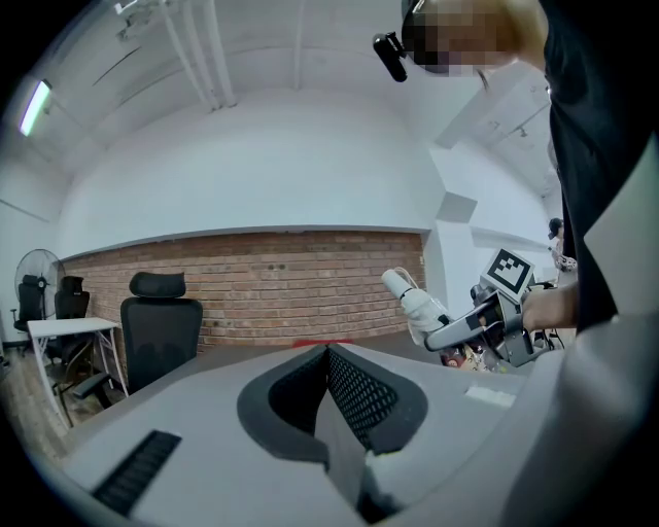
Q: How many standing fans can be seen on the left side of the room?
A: There is one standing fan.
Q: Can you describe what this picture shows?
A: A fisheye view of a bright room with a brick and white wall, office chairs, a white table and a fan, while a person in dark clothing on the right holds a gripper-like device.
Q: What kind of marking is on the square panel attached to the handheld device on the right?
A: A black-and-white blocky marker pattern
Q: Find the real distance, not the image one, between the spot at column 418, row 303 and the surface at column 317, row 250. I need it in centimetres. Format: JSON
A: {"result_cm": 86.3}
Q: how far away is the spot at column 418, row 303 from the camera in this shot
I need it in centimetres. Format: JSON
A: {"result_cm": 22.2}
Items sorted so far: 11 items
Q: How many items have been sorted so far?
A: So far, 11 items have been sorted.
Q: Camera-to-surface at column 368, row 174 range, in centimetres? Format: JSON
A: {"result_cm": 102.8}
